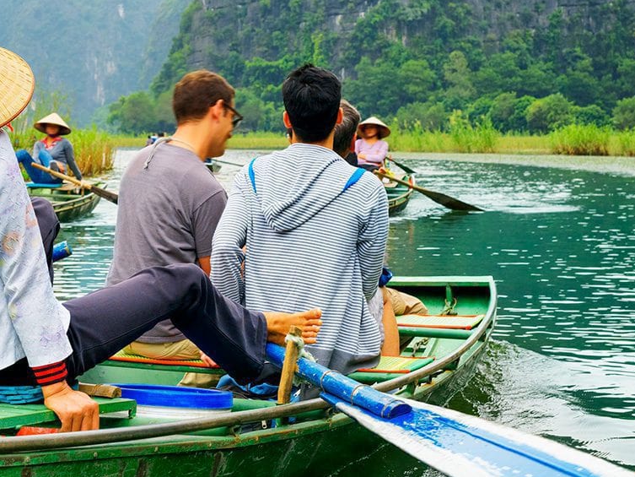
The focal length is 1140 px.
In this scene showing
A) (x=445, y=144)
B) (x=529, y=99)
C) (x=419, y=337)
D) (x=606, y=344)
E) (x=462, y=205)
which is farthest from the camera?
(x=529, y=99)

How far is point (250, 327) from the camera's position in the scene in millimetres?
3743

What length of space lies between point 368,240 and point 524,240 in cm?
956

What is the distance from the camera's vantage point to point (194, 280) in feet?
11.3

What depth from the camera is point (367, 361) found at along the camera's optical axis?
4.29 metres

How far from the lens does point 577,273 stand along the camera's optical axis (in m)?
10.5

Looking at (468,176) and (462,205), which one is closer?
(462,205)

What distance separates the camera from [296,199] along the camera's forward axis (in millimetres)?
3850

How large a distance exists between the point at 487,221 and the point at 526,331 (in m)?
7.66

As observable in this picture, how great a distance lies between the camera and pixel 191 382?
4134mm

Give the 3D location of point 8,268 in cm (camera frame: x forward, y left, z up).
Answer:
(284, 78, -8)

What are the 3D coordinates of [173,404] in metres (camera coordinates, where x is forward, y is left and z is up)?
(3.72, 0.47, -0.54)

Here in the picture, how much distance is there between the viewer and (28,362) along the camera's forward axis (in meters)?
2.99

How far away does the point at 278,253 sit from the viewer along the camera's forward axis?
3941mm

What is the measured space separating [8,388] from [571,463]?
1.55 meters

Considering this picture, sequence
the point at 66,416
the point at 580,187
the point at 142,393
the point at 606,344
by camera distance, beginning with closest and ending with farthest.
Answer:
1. the point at 66,416
2. the point at 142,393
3. the point at 606,344
4. the point at 580,187

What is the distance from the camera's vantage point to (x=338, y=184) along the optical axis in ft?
12.6

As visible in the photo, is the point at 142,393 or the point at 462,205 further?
the point at 462,205

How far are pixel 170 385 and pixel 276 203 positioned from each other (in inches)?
29.5

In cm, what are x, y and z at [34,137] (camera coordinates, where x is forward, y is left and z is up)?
(1596, 405, 144)

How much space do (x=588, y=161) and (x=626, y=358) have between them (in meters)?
26.6

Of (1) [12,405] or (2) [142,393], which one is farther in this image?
(2) [142,393]

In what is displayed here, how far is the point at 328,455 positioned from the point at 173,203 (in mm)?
1019
